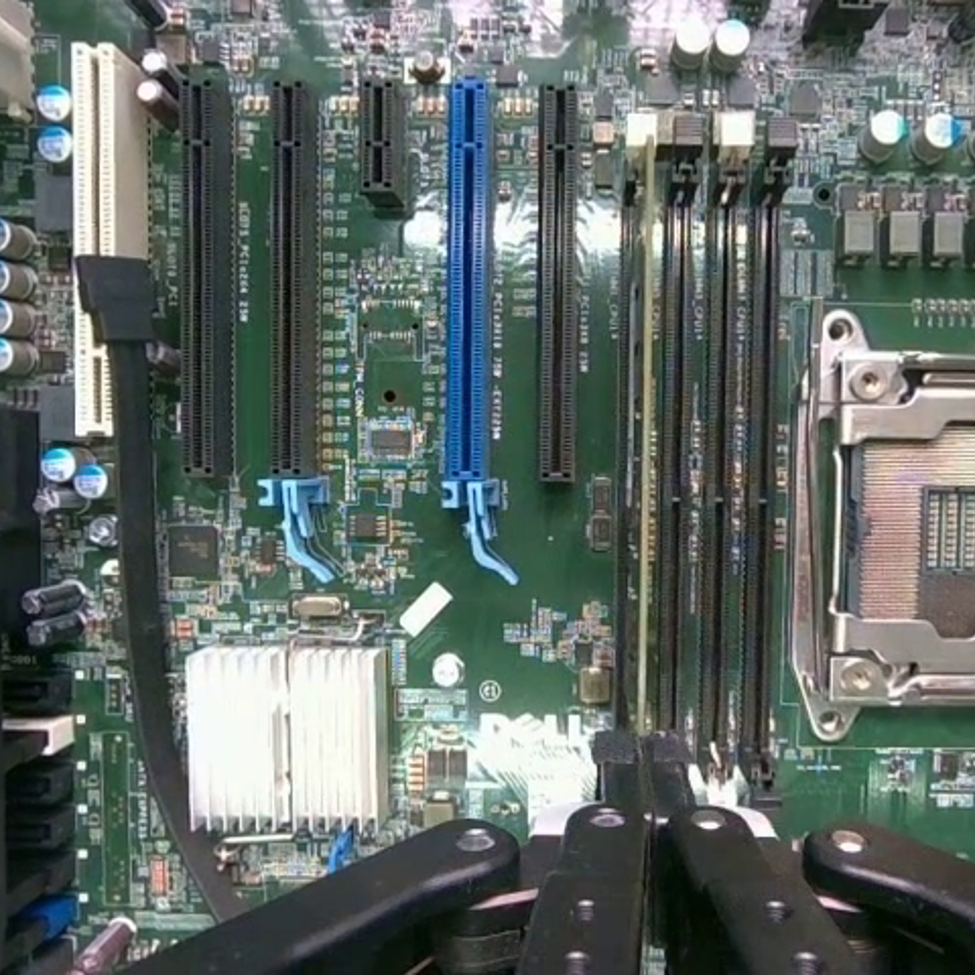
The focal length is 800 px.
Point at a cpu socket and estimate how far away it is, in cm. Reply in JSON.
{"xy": [949, 486], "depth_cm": 19.0}
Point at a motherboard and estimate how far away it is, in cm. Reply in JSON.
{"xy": [624, 370], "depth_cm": 19.0}
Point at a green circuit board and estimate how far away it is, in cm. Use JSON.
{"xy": [963, 781], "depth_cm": 19.6}
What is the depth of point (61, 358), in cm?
19.0
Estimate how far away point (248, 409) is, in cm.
19.1
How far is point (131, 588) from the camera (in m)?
0.182
